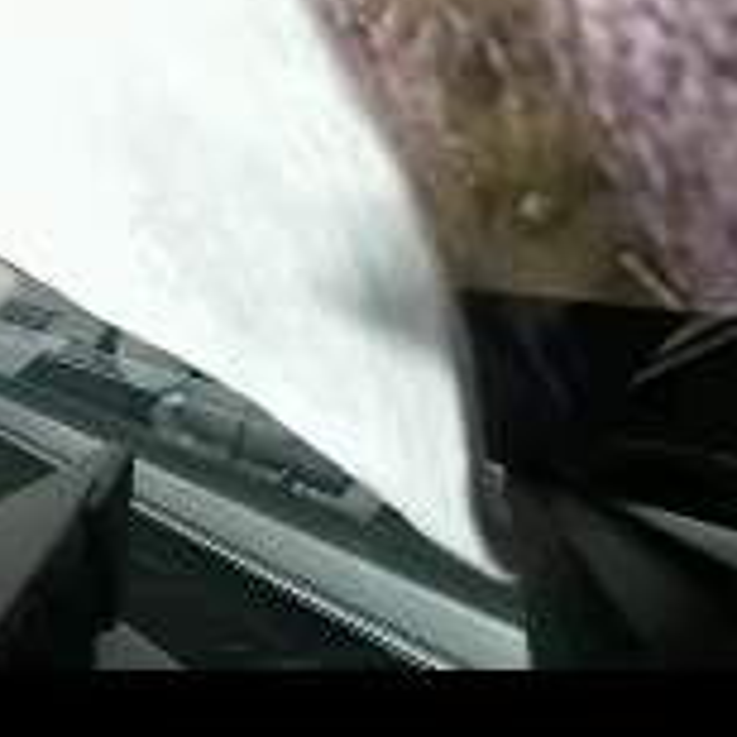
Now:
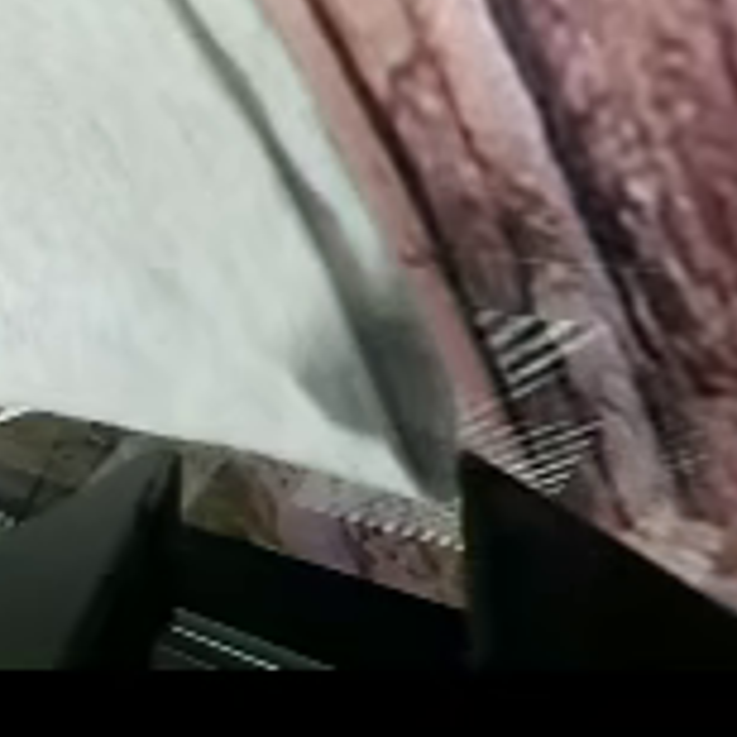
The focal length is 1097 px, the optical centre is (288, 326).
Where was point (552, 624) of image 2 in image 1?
on the gripper
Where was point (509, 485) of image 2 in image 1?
on the gripper
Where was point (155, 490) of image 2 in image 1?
on the gripper
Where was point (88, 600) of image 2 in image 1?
on the gripper
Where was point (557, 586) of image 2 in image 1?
on the gripper
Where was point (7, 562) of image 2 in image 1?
on the gripper
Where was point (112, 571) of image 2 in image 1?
on the gripper
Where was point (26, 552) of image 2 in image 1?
on the gripper
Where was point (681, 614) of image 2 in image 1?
on the gripper
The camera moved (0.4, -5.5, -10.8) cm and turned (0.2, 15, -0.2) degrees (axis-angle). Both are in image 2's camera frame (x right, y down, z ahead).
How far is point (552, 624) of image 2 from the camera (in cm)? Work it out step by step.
Match in image 1: it moves with the camera, so can't triangulate
Estimated depth ≈ 14.7 cm
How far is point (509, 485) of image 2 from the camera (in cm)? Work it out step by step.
Match in image 1: it moves with the camera, so can't triangulate
Estimated depth ≈ 17.6 cm
